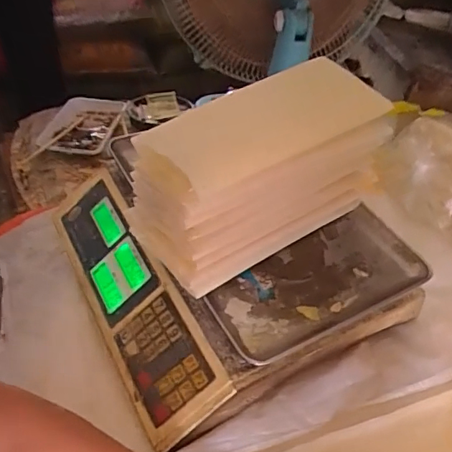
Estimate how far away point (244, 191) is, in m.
0.416
